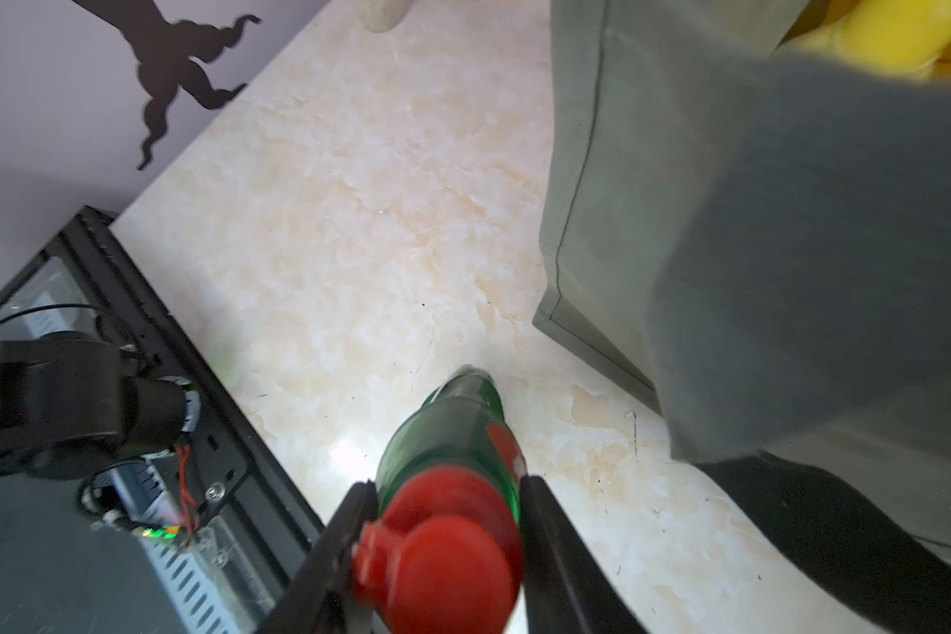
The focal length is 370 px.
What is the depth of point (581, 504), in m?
0.287
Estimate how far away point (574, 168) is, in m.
0.125
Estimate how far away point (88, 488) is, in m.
0.353
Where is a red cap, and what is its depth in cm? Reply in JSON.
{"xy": [438, 557], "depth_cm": 6.2}
